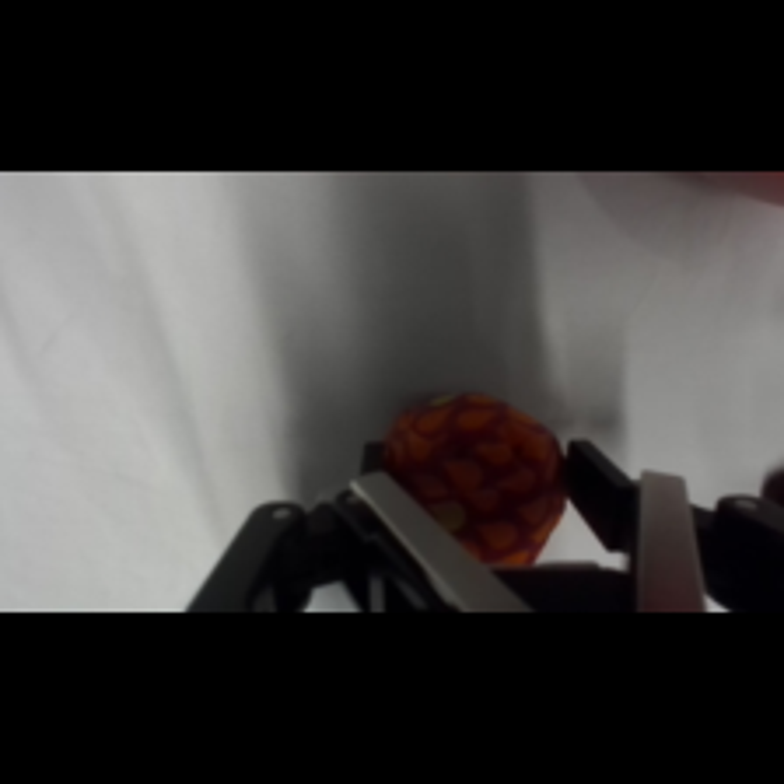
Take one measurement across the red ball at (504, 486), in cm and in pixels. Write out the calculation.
Real size: about 5.8 cm
Endpoints: (421, 407), (550, 531)
Size in the image = sqrt((550 - 421)^2 + (531 - 407)^2) = 179 px
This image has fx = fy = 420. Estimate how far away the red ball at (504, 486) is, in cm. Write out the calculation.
Depth = focal length * real size / size in the image = 420 * 5.8 / 179 = 13.6 cm
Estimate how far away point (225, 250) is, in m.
0.160
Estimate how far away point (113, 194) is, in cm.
15.4
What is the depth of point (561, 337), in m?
0.170
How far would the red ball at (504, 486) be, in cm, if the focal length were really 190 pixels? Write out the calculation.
Depth = focal length * real size / size in the image = 190 * 5.8 / 179 = 6.2 cm
